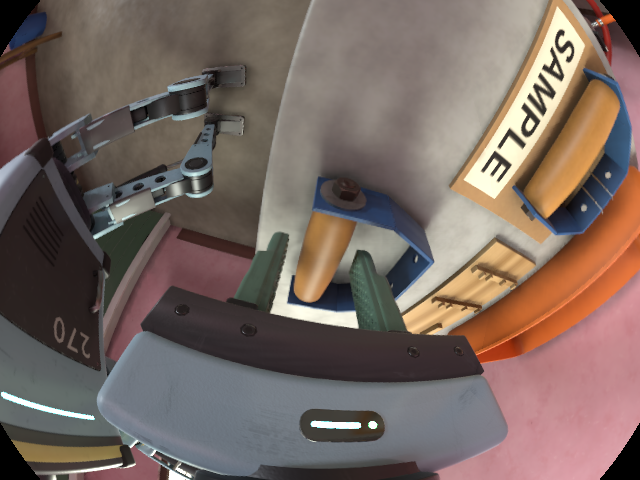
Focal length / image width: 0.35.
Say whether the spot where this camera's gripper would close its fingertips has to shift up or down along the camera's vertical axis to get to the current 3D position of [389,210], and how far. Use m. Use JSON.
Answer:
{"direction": "up", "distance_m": 0.026}

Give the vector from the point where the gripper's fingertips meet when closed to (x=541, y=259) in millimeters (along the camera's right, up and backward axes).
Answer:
(255, -13, -11)

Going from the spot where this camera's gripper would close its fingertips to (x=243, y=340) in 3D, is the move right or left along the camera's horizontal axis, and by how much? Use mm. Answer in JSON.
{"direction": "left", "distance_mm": 20}

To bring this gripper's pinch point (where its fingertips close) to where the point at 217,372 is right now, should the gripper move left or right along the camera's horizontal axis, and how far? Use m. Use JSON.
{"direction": "left", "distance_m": 0.023}

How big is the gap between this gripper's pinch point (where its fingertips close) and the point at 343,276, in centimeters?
5.9

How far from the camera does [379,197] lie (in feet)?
0.421

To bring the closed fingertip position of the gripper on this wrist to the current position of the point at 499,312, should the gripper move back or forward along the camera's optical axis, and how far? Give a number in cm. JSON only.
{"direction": "forward", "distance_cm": 6.6}

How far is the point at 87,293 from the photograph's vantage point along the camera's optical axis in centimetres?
23.9

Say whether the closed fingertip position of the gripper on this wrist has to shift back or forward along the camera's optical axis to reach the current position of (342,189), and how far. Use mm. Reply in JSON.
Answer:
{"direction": "back", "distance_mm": 43}

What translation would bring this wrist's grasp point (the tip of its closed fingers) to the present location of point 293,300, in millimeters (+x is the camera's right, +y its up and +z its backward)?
(-23, -43, -36)

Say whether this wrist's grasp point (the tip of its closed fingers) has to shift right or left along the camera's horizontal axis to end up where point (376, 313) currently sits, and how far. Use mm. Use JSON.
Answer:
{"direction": "right", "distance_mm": 25}

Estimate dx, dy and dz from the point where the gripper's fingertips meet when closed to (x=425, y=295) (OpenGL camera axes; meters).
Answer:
(0.116, -0.052, -0.069)

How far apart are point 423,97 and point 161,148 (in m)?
1.296

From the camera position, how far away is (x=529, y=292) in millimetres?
179

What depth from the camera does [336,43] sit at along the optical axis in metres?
0.072

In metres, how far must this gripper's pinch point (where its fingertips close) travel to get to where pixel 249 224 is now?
1.221

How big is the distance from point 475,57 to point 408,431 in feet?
0.487

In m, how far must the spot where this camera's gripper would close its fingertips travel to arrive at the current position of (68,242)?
0.443

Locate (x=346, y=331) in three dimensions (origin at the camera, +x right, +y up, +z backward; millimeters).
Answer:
(8, -28, -64)

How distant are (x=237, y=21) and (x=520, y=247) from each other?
1.029m
